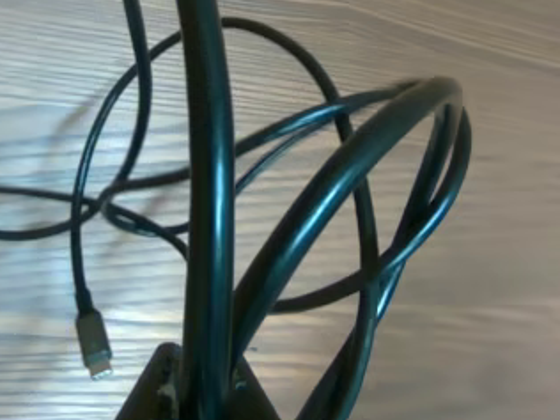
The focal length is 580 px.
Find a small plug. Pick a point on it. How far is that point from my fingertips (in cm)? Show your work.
Where the fingertips would meet: pixel (203, 375), depth: about 9.5 cm
Small plug: pixel (91, 323), depth: about 32.8 cm
Ahead = object depth - fingertip depth = 32.8 - 9.5 = 23.3 cm
Right of the fingertips: about -6.6 cm
Down from the fingertips: about 5.3 cm
Straight-line distance = sqrt(ahead^2 + right^2 + down^2) = sqrt(23.3^2 + (-6.6)^2 + 5.3^2) = 24.8 cm
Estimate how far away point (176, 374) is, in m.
0.079
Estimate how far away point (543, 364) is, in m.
0.467
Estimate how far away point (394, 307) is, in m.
0.418
